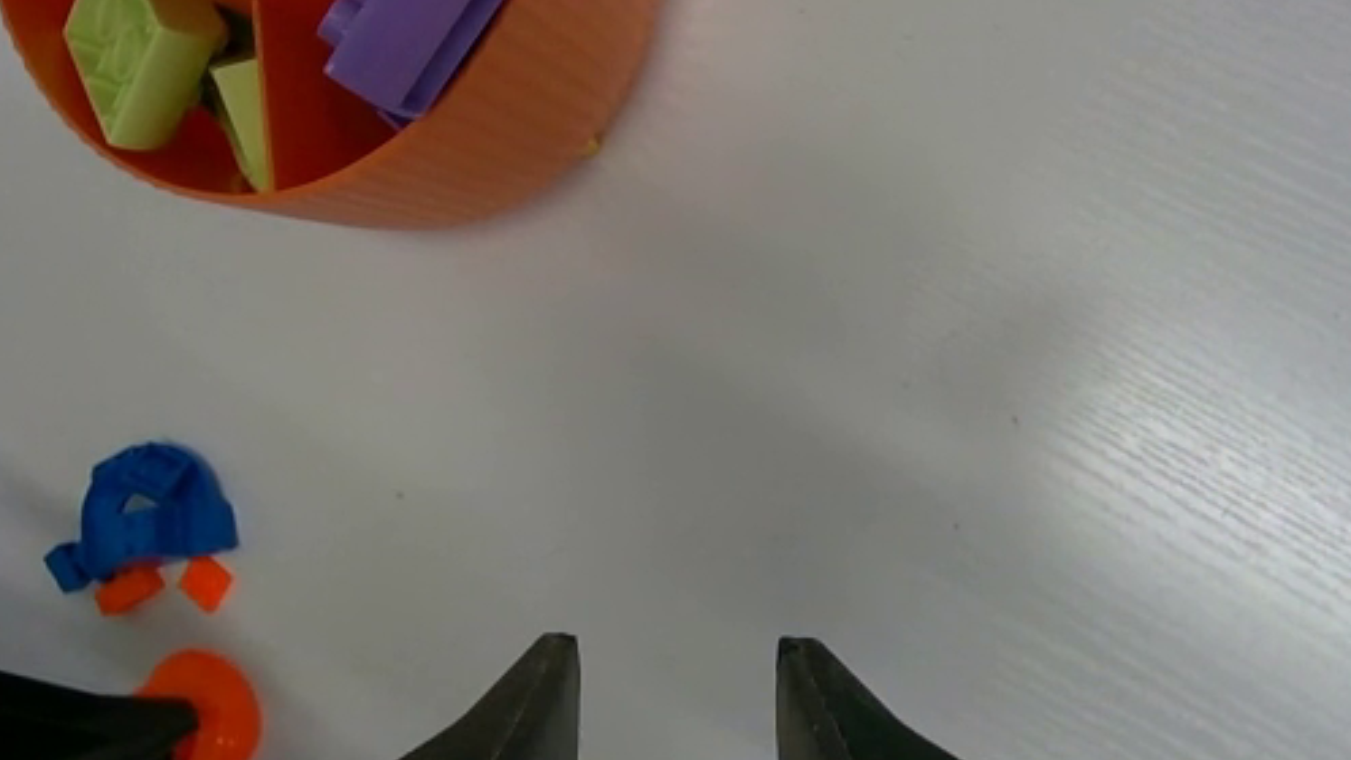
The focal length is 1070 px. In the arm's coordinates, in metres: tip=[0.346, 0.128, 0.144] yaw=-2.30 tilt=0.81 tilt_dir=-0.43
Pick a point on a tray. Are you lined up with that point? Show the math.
Tray: pixel (500, 153)
Spot straight below the gripper: (849, 528)
Error right in the image ≈ -0.074 m
Error up in the image ≈ 0.095 m
Image right, in the arm's axes = (cos(yaw), sin(yaw)) = (cos(-2.30), sin(-2.30)) = (-0.666, -0.746)
Image up, in the arm's axes = (-sin(yaw), cos(yaw)) = (0.746, -0.666)
Move = error right * image right + error up * image up = -0.074 * (-0.666, -0.746) + 0.095 * (0.746, -0.666) = (0.120, -0.008) m
New position = tip + move = (0.346, 0.128) + (0.120, -0.008) = (0.466, 0.120) m
Distance to move = sqrt(0.120^2 + (-0.008)^2) = 0.120 m
Lined up (within 0.02 m)? 0.120 >= 0.02, so no
